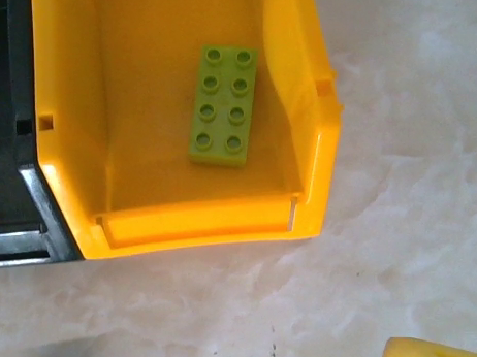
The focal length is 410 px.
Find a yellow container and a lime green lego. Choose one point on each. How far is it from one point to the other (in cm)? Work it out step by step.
Yellow container: pixel (123, 21), depth ≈ 25.2 cm
Lime green lego: pixel (226, 76), depth ≈ 22.1 cm
Gap in the image plane ≈ 7.6 cm
Depth gap = 25.2 − 22.1 = 3.1 cm
Straight-line distance = √(gap in the image plane² + depth gap²) = √(7.6² + 3.1²) = 8.2 cm
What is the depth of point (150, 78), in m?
0.246
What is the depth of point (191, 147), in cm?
22.0
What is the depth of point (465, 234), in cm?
22.1
